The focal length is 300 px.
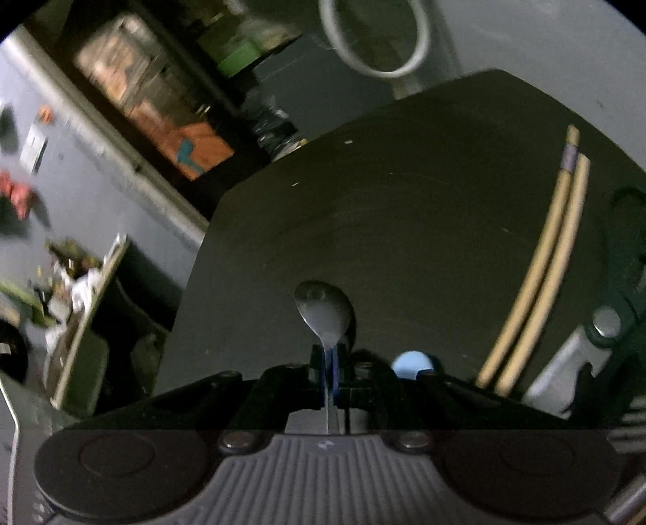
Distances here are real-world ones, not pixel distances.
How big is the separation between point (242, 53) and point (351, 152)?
1.591 m

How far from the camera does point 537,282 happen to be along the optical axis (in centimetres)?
13.6

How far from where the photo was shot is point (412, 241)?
20.5 centimetres

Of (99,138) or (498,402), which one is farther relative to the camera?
(99,138)

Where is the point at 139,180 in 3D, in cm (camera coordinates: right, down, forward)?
(-53.9, -29.1, 70.4)

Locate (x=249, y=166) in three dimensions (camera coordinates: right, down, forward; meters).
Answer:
(-0.420, -0.624, 1.501)

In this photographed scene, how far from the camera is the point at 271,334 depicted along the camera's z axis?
22.9 cm

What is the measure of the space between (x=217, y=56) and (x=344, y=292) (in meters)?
1.914

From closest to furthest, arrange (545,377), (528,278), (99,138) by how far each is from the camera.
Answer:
(545,377) → (528,278) → (99,138)

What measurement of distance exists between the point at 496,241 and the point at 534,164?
0.280 feet

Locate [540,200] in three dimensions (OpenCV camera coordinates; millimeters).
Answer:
(145, -55, 160)

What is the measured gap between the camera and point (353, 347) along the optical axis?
0.182 metres

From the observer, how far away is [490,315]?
145 mm

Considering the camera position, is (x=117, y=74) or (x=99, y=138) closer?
(x=99, y=138)

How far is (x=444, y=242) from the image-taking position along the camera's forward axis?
0.189 m

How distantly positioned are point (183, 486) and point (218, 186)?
181.2cm

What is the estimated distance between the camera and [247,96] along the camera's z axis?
4.736 ft

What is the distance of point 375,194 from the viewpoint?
25.8cm

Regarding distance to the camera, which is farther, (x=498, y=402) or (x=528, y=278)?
(x=528, y=278)

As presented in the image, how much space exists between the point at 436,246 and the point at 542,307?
83 mm

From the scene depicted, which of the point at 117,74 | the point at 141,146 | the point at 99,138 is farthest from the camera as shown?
the point at 117,74

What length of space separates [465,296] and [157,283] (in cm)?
113.6

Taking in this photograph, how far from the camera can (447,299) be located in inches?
6.50
